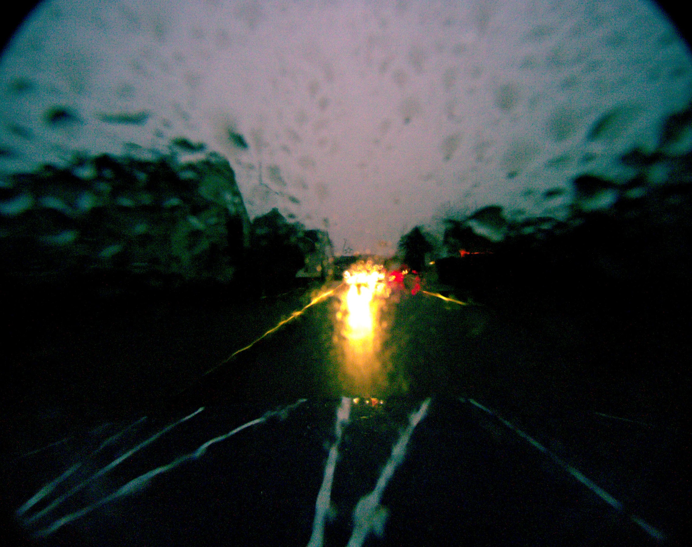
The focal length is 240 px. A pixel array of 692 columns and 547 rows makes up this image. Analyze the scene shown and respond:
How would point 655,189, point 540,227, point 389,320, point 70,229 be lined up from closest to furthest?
point 389,320, point 655,189, point 70,229, point 540,227

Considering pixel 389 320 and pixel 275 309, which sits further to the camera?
pixel 275 309

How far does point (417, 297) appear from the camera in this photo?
1707 cm

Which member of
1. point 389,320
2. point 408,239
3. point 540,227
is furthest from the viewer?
point 408,239

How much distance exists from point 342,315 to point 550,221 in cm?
4765

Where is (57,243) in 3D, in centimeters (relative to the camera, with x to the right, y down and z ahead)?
(-1574, -177, 1320)

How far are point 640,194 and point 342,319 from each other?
14860mm

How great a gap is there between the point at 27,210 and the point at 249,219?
467 inches

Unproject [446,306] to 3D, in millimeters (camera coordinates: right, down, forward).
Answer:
(4981, 1528, 12240)

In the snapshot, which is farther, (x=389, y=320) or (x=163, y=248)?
(x=163, y=248)

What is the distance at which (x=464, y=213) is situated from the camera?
109 feet

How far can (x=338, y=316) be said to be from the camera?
9.60 meters

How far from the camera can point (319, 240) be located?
49.3 metres

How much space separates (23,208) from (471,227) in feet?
135

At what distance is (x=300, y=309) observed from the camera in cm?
1173

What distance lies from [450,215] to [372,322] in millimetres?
28555

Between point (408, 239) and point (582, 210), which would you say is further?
point (408, 239)

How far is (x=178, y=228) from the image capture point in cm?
1326

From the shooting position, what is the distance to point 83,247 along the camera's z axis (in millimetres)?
13125

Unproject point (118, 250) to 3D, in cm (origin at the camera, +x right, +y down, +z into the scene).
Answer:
(-1222, -137, 1298)

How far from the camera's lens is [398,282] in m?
38.4

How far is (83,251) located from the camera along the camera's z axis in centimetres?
1313

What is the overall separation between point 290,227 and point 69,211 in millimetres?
23718
